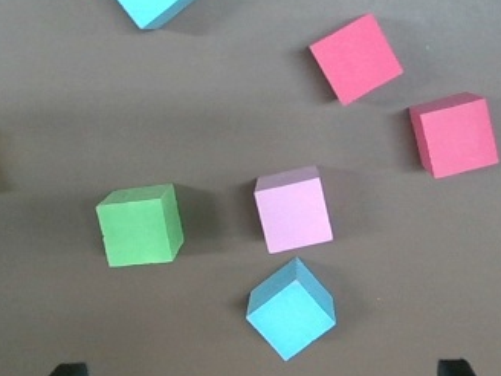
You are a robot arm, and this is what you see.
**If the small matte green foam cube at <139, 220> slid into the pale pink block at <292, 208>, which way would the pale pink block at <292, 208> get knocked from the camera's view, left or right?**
right

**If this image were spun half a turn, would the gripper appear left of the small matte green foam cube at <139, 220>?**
yes

